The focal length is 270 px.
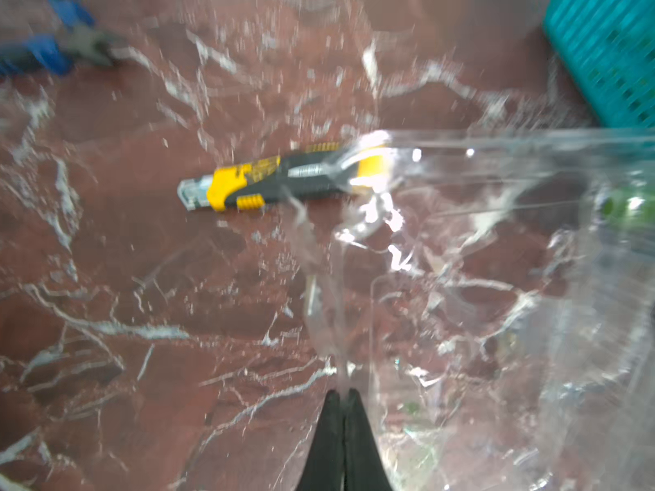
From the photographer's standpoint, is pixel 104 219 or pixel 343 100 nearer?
pixel 104 219

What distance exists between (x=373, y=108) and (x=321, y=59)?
6.5cm

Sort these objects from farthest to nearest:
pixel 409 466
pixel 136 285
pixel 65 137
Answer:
pixel 65 137
pixel 136 285
pixel 409 466

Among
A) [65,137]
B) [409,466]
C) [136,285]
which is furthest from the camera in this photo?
[65,137]

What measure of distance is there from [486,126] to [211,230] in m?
0.25

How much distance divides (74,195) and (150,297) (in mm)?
95

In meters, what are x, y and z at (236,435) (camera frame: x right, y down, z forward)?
(-0.058, 0.115, 0.181)

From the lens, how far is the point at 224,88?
24.0 cm

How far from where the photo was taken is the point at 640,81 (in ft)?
0.67

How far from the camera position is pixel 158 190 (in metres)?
0.22

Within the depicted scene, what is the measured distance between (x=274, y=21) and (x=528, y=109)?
0.25 metres

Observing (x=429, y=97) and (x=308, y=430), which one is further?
(x=429, y=97)

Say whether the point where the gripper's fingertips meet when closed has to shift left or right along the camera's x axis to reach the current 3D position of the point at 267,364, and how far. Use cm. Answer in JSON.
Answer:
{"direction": "left", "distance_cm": 4.6}

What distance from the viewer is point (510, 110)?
9.58 inches

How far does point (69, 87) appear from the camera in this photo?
23.6 centimetres

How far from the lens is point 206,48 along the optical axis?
0.816 ft

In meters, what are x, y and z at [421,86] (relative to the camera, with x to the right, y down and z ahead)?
(0.086, -0.136, 0.246)

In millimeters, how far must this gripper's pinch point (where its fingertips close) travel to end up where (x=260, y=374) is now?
112

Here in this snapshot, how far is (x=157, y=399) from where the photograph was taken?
0.18m

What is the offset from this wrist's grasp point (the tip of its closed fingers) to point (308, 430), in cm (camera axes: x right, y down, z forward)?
(-1.8, 6.4, 8.7)

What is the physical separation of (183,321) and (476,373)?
0.685 ft

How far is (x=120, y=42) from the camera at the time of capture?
0.25 m

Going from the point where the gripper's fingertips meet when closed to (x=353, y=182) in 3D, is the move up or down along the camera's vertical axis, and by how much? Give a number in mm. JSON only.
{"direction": "up", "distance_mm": 96}

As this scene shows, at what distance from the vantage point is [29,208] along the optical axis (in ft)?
0.70

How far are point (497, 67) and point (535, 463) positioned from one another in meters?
0.31

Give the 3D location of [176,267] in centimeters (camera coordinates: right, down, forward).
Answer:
(-10.8, 1.5, 20.5)

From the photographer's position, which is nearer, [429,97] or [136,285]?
[136,285]
